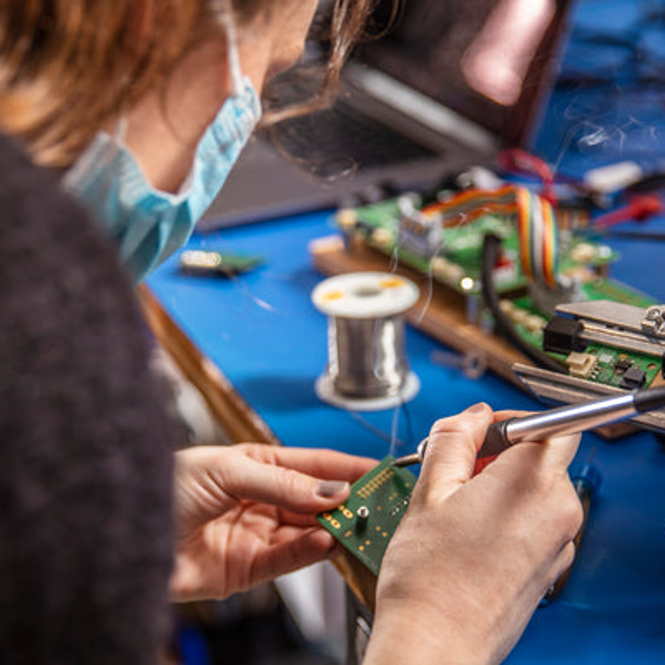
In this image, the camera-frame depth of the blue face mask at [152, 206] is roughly 63 cm.
